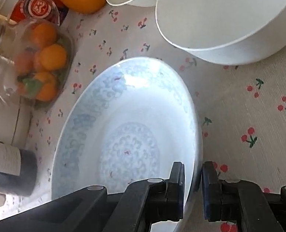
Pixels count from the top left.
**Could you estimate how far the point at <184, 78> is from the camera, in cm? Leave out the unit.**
21.3

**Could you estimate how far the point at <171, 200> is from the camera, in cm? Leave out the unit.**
9.2

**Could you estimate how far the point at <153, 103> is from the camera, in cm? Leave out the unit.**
19.2

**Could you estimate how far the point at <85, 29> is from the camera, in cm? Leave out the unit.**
37.3

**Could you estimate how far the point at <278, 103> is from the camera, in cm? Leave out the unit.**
15.2

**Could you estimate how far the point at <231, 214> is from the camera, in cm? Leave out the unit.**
9.0

